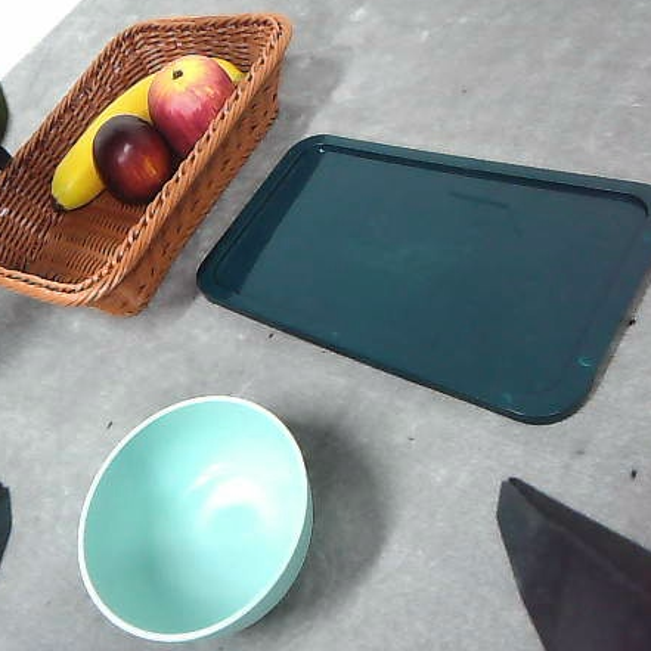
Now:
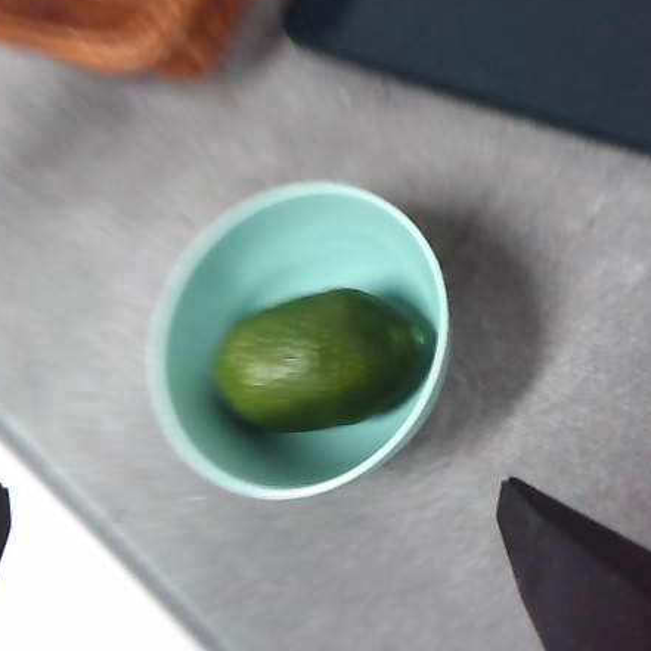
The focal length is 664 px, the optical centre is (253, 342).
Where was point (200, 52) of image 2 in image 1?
[131, 295]
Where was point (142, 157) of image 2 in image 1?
[76, 370]
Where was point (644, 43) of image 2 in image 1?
[440, 319]
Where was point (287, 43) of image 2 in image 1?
[199, 295]
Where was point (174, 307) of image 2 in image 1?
[96, 489]
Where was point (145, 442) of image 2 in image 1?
[52, 617]
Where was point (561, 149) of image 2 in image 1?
[389, 386]
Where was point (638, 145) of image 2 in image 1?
[438, 386]
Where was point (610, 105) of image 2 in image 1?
[419, 358]
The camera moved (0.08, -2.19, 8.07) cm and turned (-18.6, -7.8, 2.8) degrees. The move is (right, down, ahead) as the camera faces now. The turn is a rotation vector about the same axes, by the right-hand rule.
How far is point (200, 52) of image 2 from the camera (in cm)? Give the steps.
Same point in image 1: (131, 295)
Lens distortion: small
With the camera's turn undone = (131, 295) rotated by (18.6, 7.8, -2.8) degrees = (210, 72)
Shift in y = 72 − 52 = 20 px
Pixels from centre = 72 − 342 = -270 px
Depth = (focal length × move down − pixels from centre × move ahead) ÷ shift = (664 × (-2.19) − (-270) × 8.07) ÷ 20 = (-1454.16 − (-2178.9)) ÷ 20 = 724.74 ÷ 20 = 36.2 cm
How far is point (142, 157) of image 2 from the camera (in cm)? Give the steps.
Same point in image 1: (76, 370)
Lens distortion: small
With the camera's turn undone = (76, 370) rotated by (18.6, 7.8, -2.8) degrees = (162, 158)
Shift in x = 162 − 142 = 20 px
Pixels from centre = 162 − 253 = -91 px
Depth = (focal length × move right − pixels from centre × move ahead) ÷ shift = (664 × 0.08 − (-91) × 8.07) ÷ 20 = (53.12 − (-734.37)) ÷ 20 = 787.49 ÷ 20 = 39.4 cm
